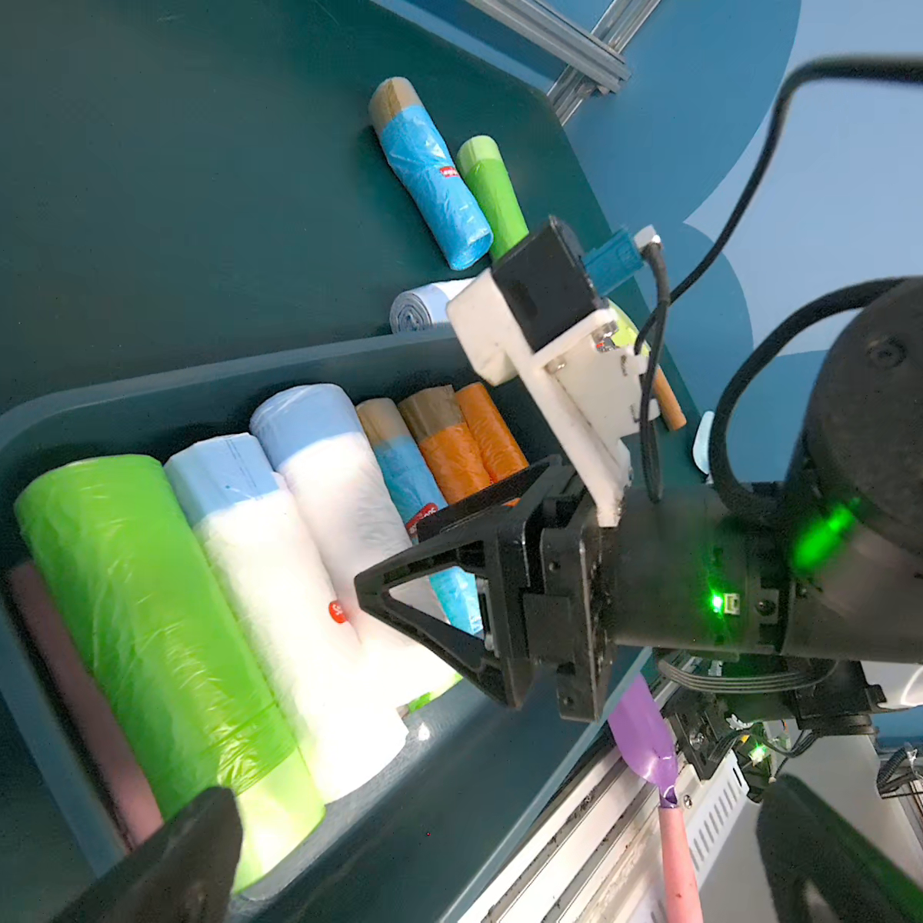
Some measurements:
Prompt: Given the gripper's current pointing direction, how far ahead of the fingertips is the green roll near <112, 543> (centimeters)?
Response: about 8.5cm

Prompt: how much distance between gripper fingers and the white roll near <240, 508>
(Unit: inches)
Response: about 6.2in

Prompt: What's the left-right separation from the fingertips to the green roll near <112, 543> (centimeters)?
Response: 12.7cm left

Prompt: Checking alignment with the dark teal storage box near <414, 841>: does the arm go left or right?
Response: left

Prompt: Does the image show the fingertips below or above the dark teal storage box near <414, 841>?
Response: above

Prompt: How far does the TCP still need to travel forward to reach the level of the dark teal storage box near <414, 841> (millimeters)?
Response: about 99mm

